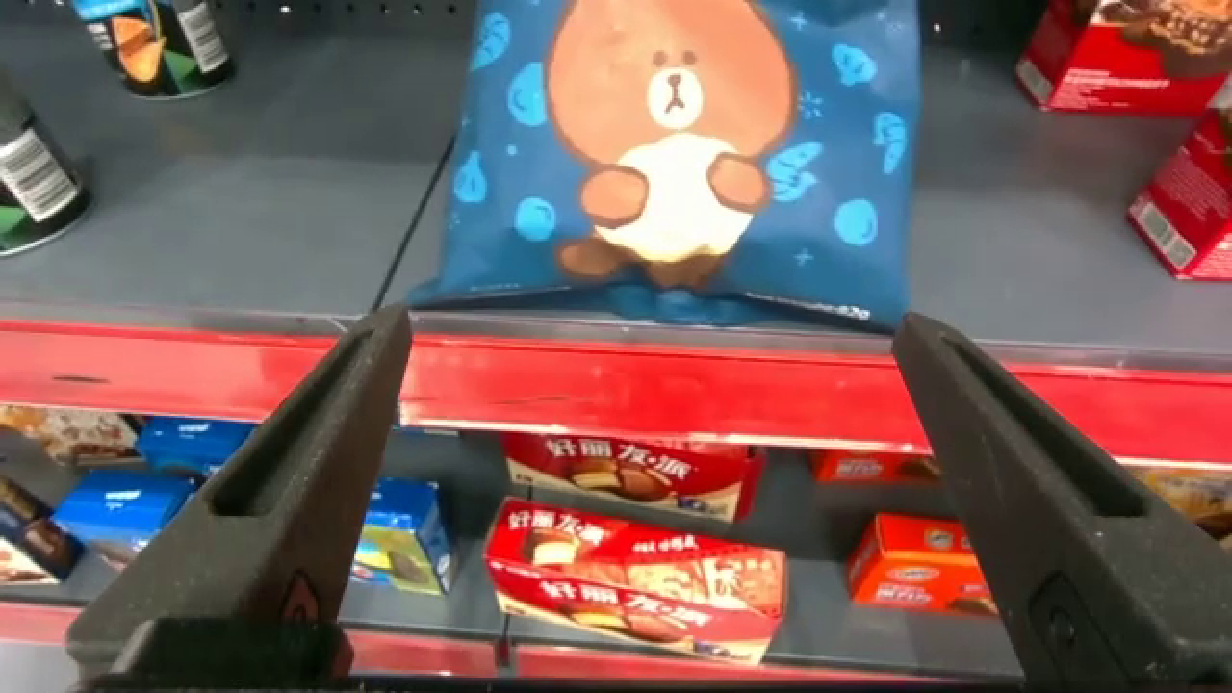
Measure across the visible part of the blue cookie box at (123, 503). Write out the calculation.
True size: about 5.7 cm
Edges: (118, 541), (128, 472)
Apparent size = sqrt((128 - 118)^2 + (541 - 472)^2) = 70 px
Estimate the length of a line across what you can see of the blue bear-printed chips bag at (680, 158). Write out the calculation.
True size: about 16.9 cm
Edges: (454, 154), (910, 164)
Apparent size = sqrt((910 - 454)^2 + (164 - 154)^2) = 456 px
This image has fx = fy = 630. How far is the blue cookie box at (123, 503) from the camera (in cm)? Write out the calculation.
Depth = focal length * true size / apparent size = 630 * 5.7 / 70 = 51.3 cm
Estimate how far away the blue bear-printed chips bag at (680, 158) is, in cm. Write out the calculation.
Depth = focal length * true size / apparent size = 630 * 16.9 / 456 = 23.3 cm
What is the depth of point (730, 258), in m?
0.23
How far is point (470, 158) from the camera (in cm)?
23.2
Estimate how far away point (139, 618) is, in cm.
6.2
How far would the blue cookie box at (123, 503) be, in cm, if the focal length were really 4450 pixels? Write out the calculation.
Depth = focal length * true size / apparent size = 4450 * 5.7 / 70 = 362.4 cm
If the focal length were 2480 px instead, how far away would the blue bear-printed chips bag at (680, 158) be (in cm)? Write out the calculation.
Depth = focal length * true size / apparent size = 2480 * 16.9 / 456 = 91.9 cm
